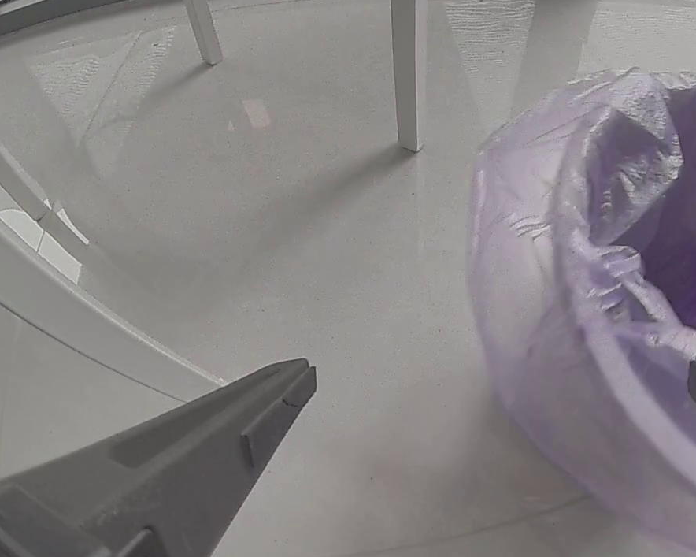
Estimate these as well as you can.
Tell me if pixel <490, 120> is nearer to the camera than 0.2 m. Return a boolean.
=> False
Estimate depth: pixel <301, 519>.
=> 0.327 m
If you measured straight from pixel <490, 120> to pixel <448, 412> with a ruler, what would you get?
=> 0.353 m
depth from camera for pixel <460, 536>
=> 0.296 m
What's the camera depth reading for pixel <448, 412>?
=> 0.343 m
Pixel <442, 430> is how far from the camera?
=> 0.338 m
